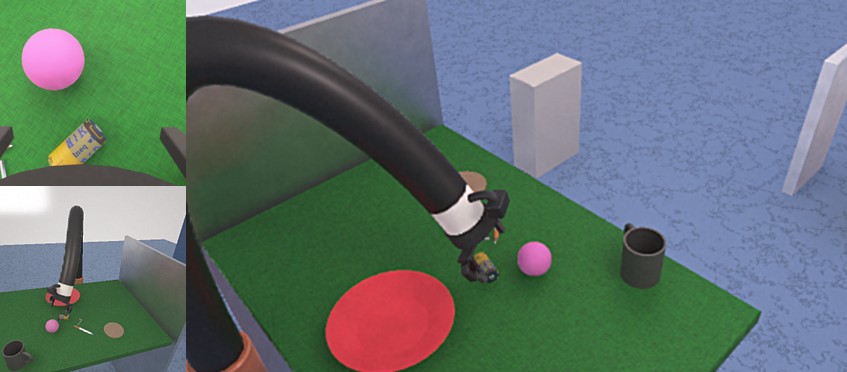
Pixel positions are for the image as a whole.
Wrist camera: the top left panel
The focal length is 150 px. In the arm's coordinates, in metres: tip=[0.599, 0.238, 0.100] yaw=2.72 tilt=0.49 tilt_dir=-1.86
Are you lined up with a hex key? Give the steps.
Hex key: pixel (3, 169)
Going straight down, the gripper lands at: (89, 124)
Gap right in the image ≈ -0.087 m
Gap up in the image ≈ -0.047 m
Image right, in the arm's axes = (cos(yaw), sin(yaw)) = (cos(2.72), sin(2.72)) = (-0.912, 0.409)
Image up, in the arm's axes = (-sin(yaw), cos(yaw)) = (-0.409, -0.912)
Move = gap right * image right + gap up * image up = -0.087 * (-0.912, 0.409) + (-0.047) * (-0.409, -0.912) = (0.099, 0.007) m
New position = tip + move = (0.599, 0.238) + (0.099, 0.007) = (0.698, 0.245) m
Distance to move = sqrt(0.099^2 + 0.007^2) = 0.099 m
Lined up (within 0.02 m)? 0.099 >= 0.02, so no
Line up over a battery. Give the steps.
Battery: pixel (78, 145)
Going straight down, the gripper lands at: (89, 124)
Gap right in the image ≈ -0.009 m
Gap up in the image ≈ -0.017 m
Image right, in the arm's axes = (cos(yaw), sin(yaw)) = (cos(2.72), sin(2.72)) = (-0.912, 0.409)
Image up, in the arm's axes = (-sin(yaw), cos(yaw)) = (-0.409, -0.912)
Move = gap right * image right + gap up * image up = -0.009 * (-0.912, 0.409) + (-0.017) * (-0.409, -0.912) = (0.015, 0.012) m
New position = tip + move = (0.599, 0.238) + (0.015, 0.012) = (0.614, 0.250) m
Distance to move = sqrt(0.015^2 + 0.012^2) = 0.019 m
Lined up to begin with (within 0.02 m)? 0.019 < 0.02, so yes
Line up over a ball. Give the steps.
Ball: pixel (52, 59)
Going straight down, the gripper lands at: (89, 124)
Gap right in the image ≈ -0.025 m
Gap up in the image ≈ 0.051 m
Image right, in the arm's axes = (cos(yaw), sin(yaw)) = (cos(2.72), sin(2.72)) = (-0.912, 0.409)
Image up, in the arm's axes = (-sin(yaw), cos(yaw)) = (-0.409, -0.912)
Move = gap right * image right + gap up * image up = -0.025 * (-0.912, 0.409) + 0.051 * (-0.409, -0.912) = (0.002, -0.057) m
New position = tip + move = (0.599, 0.238) + (0.002, -0.057) = (0.601, 0.181) m
Distance to move = sqrt(0.002^2 + (-0.057)^2) = 0.057 m
Lined up to begin with (within 0.02 m)? 0.057 >= 0.02, so no
